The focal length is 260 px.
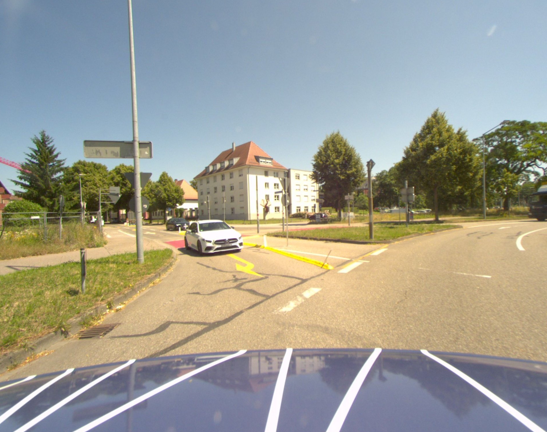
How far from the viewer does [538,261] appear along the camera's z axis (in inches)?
248

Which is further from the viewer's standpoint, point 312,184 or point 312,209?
point 312,184

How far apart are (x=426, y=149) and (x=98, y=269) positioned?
2877 centimetres

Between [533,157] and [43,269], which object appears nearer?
[43,269]

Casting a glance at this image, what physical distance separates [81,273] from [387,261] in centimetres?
905

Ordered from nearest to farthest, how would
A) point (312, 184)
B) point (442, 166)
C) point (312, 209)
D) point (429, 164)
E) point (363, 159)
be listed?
point (442, 166) → point (429, 164) → point (363, 159) → point (312, 209) → point (312, 184)

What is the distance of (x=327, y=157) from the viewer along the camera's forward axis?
105 ft

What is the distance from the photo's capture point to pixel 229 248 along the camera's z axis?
33.6ft

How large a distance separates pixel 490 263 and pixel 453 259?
0.85 m

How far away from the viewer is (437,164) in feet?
82.1

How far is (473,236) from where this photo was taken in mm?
12227

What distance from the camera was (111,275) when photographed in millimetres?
7587

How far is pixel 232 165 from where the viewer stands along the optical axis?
203ft

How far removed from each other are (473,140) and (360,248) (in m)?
22.5

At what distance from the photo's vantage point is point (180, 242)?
58.0 ft

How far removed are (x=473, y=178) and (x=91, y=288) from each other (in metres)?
32.7

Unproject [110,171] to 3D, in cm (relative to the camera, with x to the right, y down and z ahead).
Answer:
(-4546, -1258, 7709)

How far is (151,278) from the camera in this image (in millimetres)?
7036

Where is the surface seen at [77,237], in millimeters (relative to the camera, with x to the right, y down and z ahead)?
(-10159, 1124, 14361)

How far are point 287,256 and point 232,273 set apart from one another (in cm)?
242

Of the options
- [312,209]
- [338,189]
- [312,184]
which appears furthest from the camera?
[312,184]

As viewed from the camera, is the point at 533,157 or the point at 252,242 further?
the point at 533,157

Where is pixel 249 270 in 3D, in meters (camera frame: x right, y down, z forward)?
(-0.69, 1.64, 7.97)
